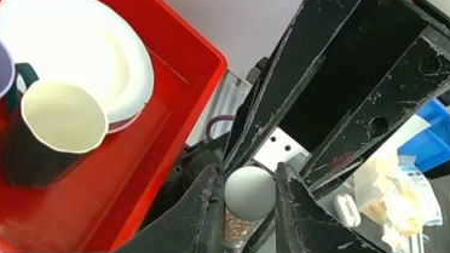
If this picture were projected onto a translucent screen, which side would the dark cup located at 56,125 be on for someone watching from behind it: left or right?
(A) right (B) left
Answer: A
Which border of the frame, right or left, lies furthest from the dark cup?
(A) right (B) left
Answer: A
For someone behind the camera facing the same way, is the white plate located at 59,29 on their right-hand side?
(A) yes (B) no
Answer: B
